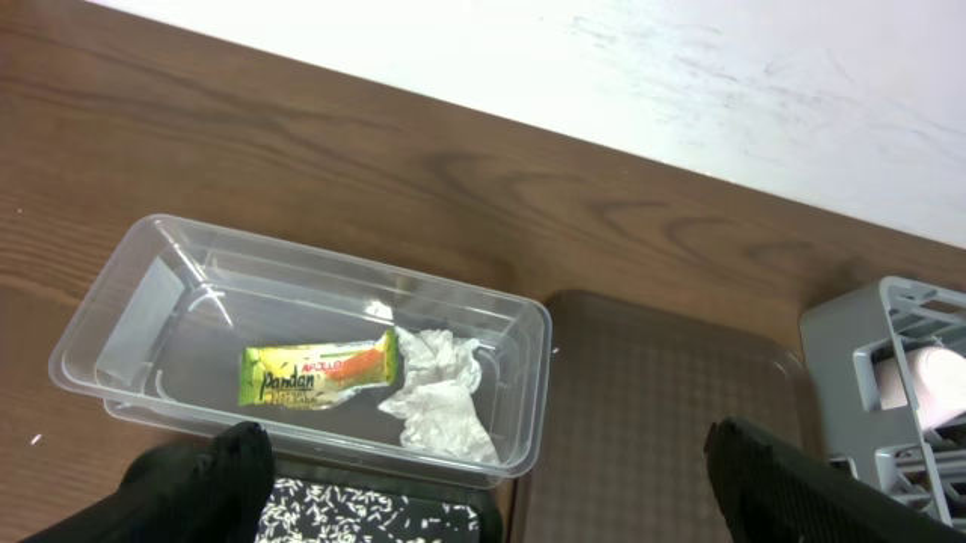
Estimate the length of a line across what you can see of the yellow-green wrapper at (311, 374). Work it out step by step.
Physical span: about 12.8 cm
Endpoints: (239, 384), (396, 363)
Span in pixels = sqrt((396 - 239)^2 + (384 - 363)^2) = 158 px
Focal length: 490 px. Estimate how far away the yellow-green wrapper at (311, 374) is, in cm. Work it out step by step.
Depth = focal length * physical span / span in pixels = 490 * 12.8 / 158 = 39.7 cm
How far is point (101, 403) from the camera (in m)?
0.389
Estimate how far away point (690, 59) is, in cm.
51.0
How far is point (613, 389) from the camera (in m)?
0.478
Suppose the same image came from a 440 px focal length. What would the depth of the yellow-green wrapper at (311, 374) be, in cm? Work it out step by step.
Depth = focal length * physical span / span in pixels = 440 * 12.8 / 158 = 35.6 cm
